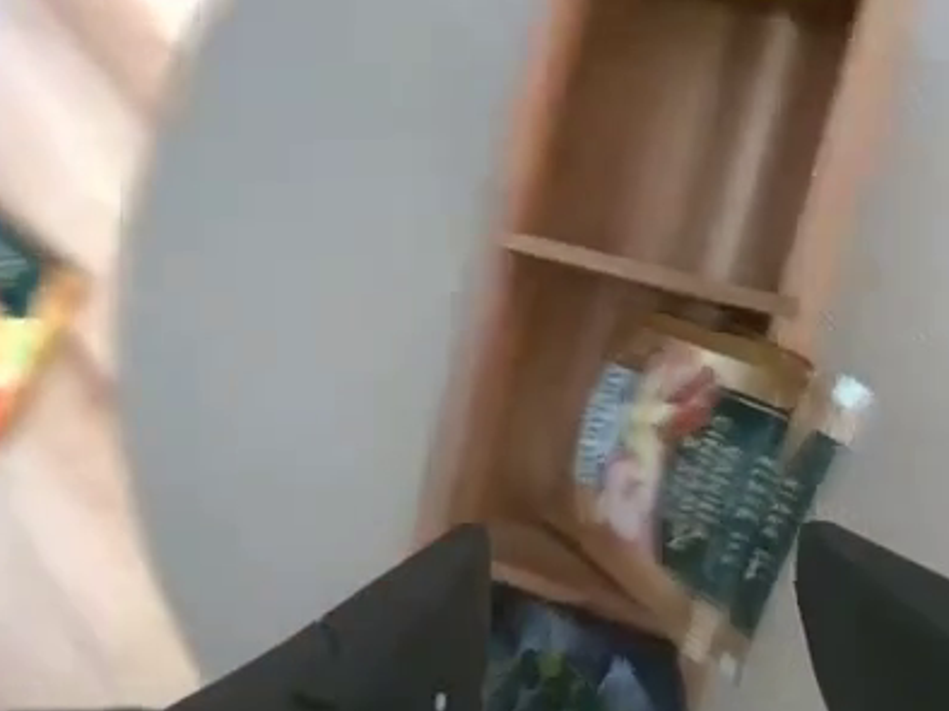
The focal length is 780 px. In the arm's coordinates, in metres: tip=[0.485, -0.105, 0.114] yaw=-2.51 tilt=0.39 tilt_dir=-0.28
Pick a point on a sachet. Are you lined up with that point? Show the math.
Sachet: pixel (704, 476)
Where the gripper would land: (692, 499)
Gap right in the image ~ 0.003 m
Gap up in the image ~ 0.005 m
Image right, in the arm's axes = (cos(yaw), sin(yaw)) = (cos(-2.51), sin(-2.51)) = (-0.807, -0.590)
Image up, in the arm's axes = (-sin(yaw), cos(yaw)) = (0.590, -0.807)
Move = gap right * image right + gap up * image up = 0.003 * (-0.807, -0.590) + 0.005 * (0.590, -0.807) = (0.001, -0.006) m
New position = tip + move = (0.485, -0.105) + (0.001, -0.006) = (0.486, -0.111) m
Length of the move = sqrt(0.001**2 + (-0.006)**2) = 0.006 m
Lined up (within 0.02 m)? 0.006 < 0.02, so yes
